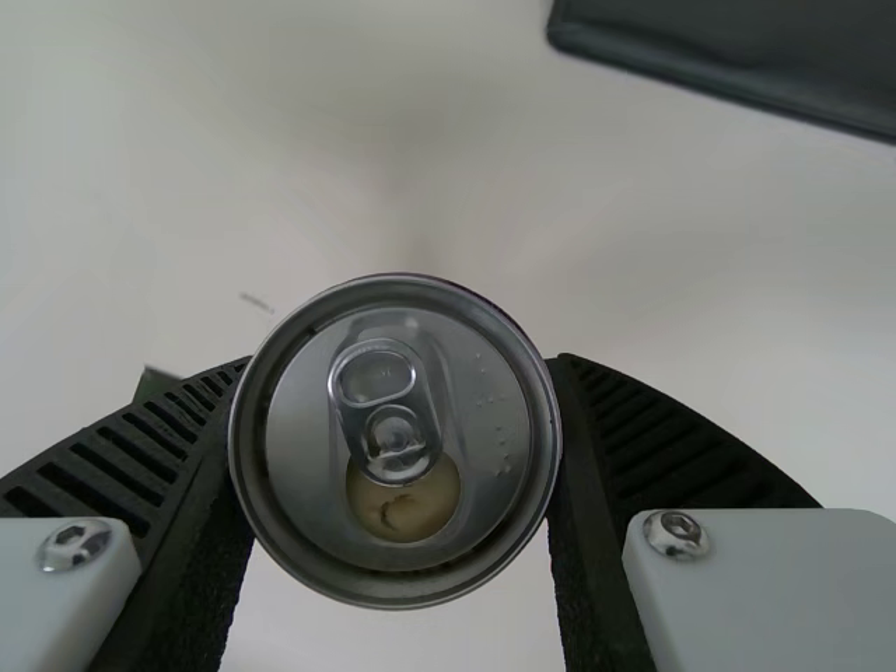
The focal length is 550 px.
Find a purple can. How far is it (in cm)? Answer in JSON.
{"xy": [303, 462], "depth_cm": 9.0}
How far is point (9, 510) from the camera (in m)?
0.070
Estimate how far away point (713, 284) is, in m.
0.306
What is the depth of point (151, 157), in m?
0.329
